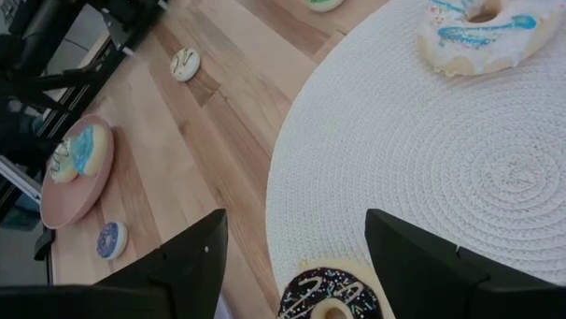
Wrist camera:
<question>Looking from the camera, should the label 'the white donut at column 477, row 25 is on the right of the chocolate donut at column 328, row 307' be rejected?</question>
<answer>No.</answer>
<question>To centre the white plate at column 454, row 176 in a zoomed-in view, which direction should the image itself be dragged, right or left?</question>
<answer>Left.</answer>
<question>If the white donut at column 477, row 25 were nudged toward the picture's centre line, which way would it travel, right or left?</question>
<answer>Left.</answer>
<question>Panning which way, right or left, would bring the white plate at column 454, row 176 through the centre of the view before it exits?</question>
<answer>Right.</answer>
